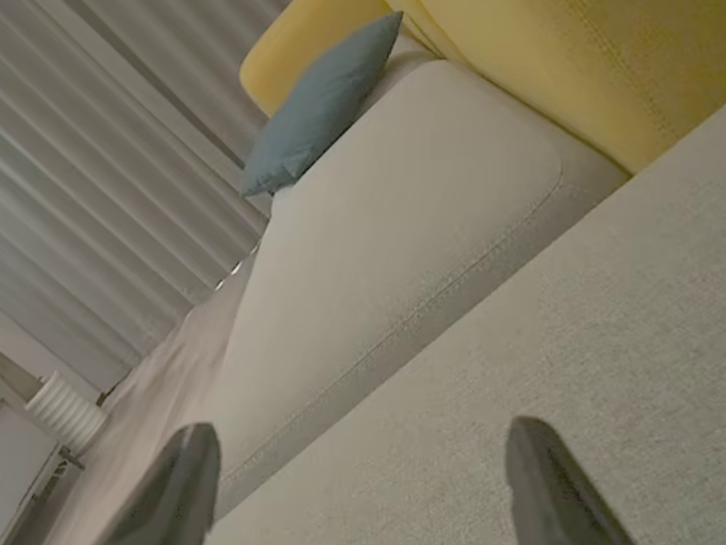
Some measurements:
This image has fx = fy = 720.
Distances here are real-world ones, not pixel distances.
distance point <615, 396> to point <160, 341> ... 4.21 metres.
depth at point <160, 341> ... 4.27 metres.
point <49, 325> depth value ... 4.23 metres.
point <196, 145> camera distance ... 3.91 metres.
